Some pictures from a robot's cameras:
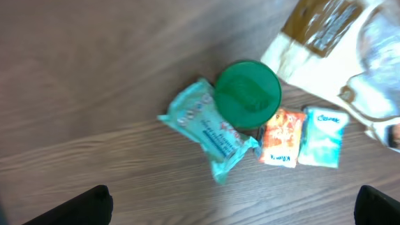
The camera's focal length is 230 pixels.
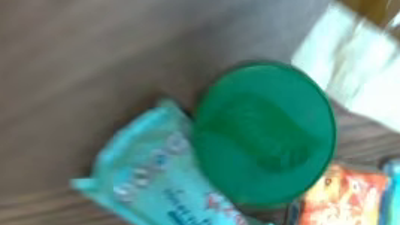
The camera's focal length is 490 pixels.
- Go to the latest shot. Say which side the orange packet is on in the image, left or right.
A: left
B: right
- B: right
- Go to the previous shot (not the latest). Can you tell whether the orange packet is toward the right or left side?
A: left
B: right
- B: right
